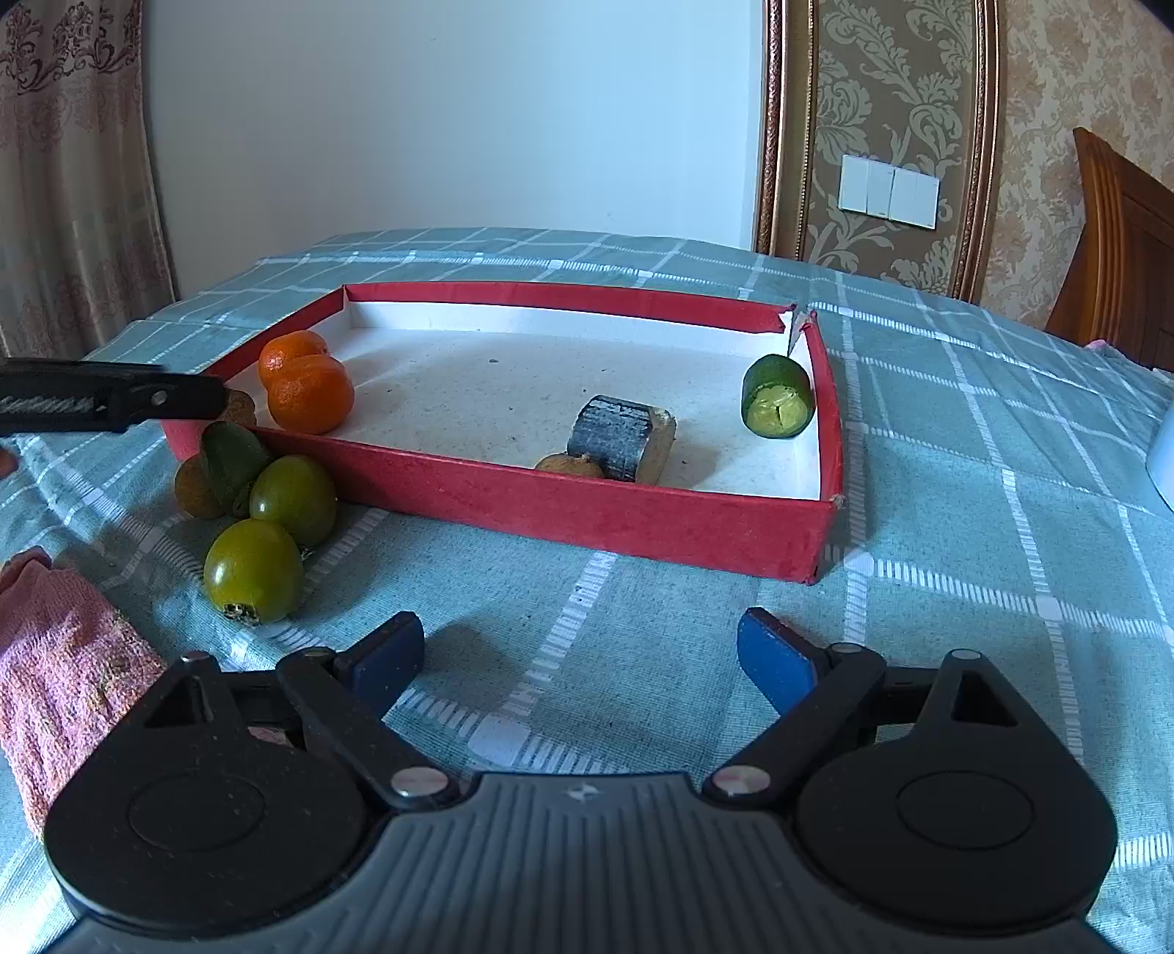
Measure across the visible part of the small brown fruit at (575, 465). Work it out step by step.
Actual size: about 2.1 cm
Edge pixels: (540, 461), (601, 469)
Size in the image = sqrt((601 - 540)^2 + (469 - 461)^2) = 62 px
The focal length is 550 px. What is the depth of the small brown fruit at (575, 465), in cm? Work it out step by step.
Depth = focal length * actual size / size in the image = 550 * 2.1 / 62 = 18.6 cm
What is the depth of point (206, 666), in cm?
7.4
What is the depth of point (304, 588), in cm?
17.3
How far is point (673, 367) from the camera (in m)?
0.300
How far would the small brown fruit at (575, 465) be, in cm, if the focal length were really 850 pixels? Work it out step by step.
Depth = focal length * actual size / size in the image = 850 * 2.1 / 62 = 28.8 cm
